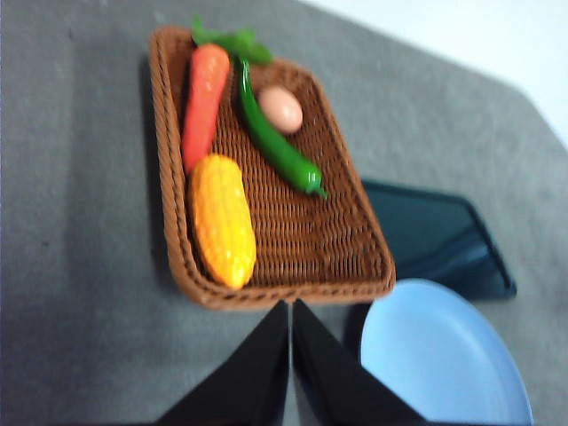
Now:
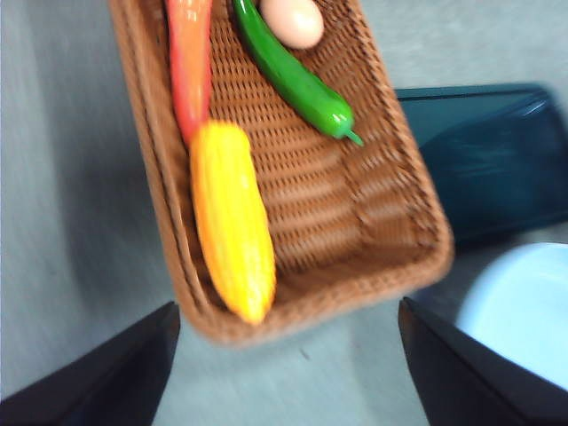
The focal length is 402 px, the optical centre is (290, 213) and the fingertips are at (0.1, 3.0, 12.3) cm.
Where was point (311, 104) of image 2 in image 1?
[289, 164]
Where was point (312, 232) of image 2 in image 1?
[282, 261]
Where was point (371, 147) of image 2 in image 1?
[335, 203]
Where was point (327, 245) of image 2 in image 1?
[293, 274]
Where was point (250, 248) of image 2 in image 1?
[240, 231]
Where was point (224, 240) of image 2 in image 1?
[219, 223]
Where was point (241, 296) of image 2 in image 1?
[228, 266]
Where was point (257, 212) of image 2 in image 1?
[245, 213]
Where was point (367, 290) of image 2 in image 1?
[328, 293]
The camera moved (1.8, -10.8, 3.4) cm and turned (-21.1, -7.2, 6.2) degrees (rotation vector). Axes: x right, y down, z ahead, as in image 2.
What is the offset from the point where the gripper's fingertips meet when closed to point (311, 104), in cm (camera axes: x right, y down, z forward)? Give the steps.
In image 1: (289, 164)
Lens distortion: small
With the camera's turn undone = (289, 164) rotated by (21.1, 7.2, -6.2) degrees = (329, -5)
Shift in y = -5 − 104 = -109 px
Pixels from centre = -5 − 213 = -218 px
Depth = (focal length × move down − pixels from centre × move ahead) ÷ shift = (402 × (-10.8) − (-218) × 3.4) ÷ (-109) = (-4341.6 − (-741.2)) ÷ (-109) = -3600.4 ÷ (-109) = 33.0 cm
Right of the camera = (x − centre x) × depth ÷ focal length = (311 − 290) × 33.0 ÷ 402 = 1.7 cm
Down from the camera = (y − centre y) × depth ÷ focal length = (104 − 213) × 33.0 ÷ 402 = -8.9 cm
Offset = (right, down, depth) − fingertips = (1.7, -8.9, 33.0) − (0.1, 3.0, 12.3) = (1.6, -11.9, 20.7) cm
Between the fingers? no
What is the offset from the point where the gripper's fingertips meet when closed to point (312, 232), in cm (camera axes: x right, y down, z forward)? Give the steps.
In image 1: (282, 261)
Lens distortion: small
With the camera's turn undone = (282, 261) rotated by (21.1, 7.2, -6.2) degrees = (331, 108)
Shift in y = 108 − 232 = -124 px
Pixels from centre = 108 − 213 = -105 px
Depth = (focal length × move down − pixels from centre × move ahead) ÷ shift = (402 × (-10.8) − (-105) × 3.4) ÷ (-124) = (-4341.6 − (-357)) ÷ (-124) = -3984.6 ÷ (-124) = 32.1 cm
Right of the camera = (x − centre x) × depth ÷ focal length = (312 − 290) × 32.1 ÷ 402 = 1.8 cm
Down from the camera = (y − centre y) × depth ÷ focal length = (232 − 213) × 32.1 ÷ 402 = 1.5 cm
Offset = (right, down, depth) − fingertips = (1.8, 1.5, 32.1) − (0.1, 3.0, 12.3) = (1.7, -1.5, 19.8) cm
Between the fingers? no
